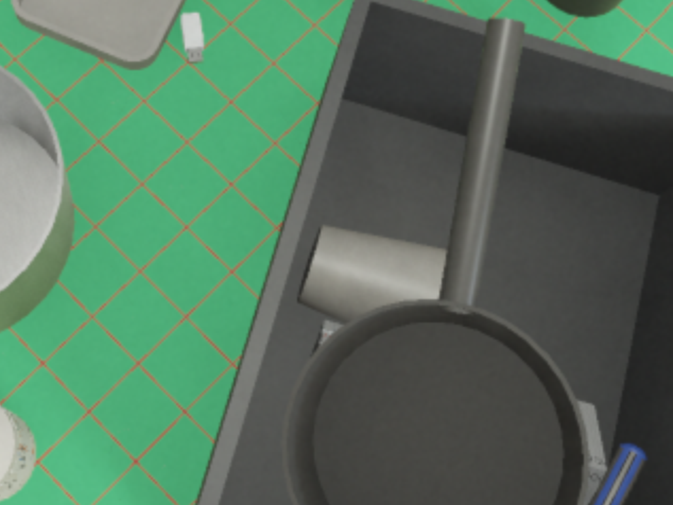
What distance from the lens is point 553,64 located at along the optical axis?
71.0 centimetres

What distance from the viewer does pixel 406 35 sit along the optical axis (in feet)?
2.367

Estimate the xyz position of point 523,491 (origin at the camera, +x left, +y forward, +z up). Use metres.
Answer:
(-0.116, 0.669, -0.150)

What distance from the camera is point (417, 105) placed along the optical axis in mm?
825

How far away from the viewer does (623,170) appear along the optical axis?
0.842 m

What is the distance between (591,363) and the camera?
2.706 ft

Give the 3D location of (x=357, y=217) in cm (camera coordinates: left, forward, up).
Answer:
(-1.7, 82.6, 2.9)

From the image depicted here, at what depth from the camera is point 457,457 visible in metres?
0.677

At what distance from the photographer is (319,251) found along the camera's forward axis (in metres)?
0.702

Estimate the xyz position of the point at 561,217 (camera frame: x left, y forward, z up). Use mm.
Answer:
(-182, 852, 29)

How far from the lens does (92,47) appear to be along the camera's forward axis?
0.815m

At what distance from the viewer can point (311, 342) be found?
79.5 cm
